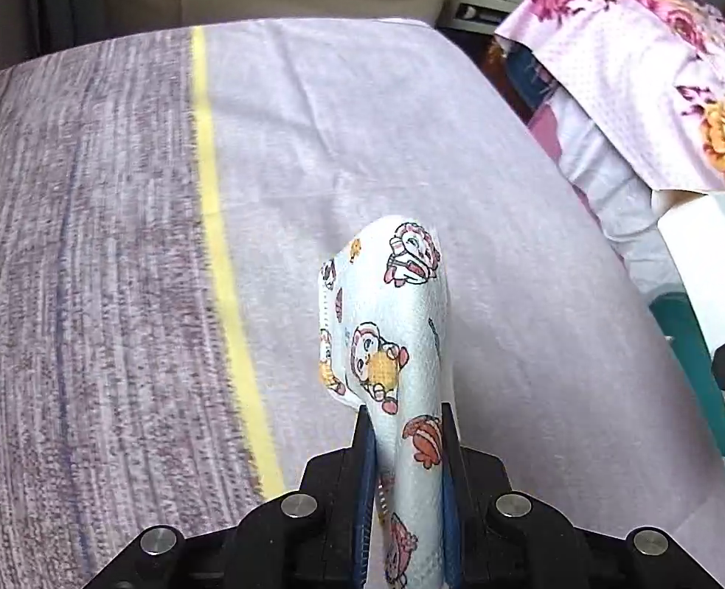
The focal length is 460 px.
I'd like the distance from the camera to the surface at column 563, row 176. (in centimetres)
31.2 centimetres
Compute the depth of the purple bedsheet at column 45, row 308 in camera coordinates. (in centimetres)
18.4 centimetres
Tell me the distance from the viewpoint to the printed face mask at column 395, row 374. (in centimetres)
10.2 centimetres
